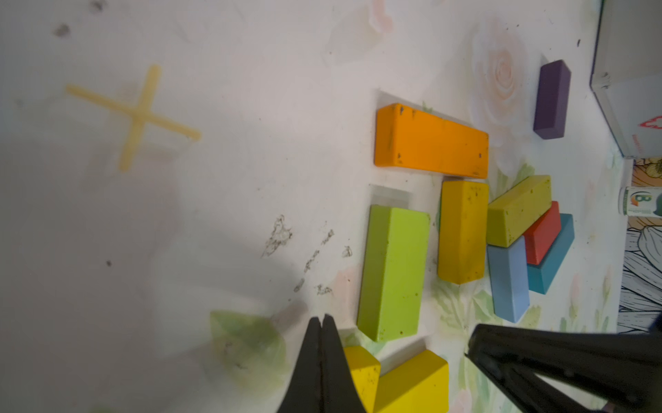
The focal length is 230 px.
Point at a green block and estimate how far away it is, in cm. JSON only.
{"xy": [398, 228], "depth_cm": 11.1}
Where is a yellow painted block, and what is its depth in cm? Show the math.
Pixel: (465, 197)
Endpoints: (460, 283), (465, 181)
Span in pixels = √((465 − 460)² + (283 − 181)²) = 102 px
True span ≈ 5.8 cm
Depth = focal length × true span ÷ span in pixels = 230 × 5.8 ÷ 102 = 13.1 cm
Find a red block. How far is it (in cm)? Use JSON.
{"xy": [541, 234], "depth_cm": 20.2}
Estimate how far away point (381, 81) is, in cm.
12.0
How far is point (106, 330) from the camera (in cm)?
6.9
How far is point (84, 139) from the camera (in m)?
0.065
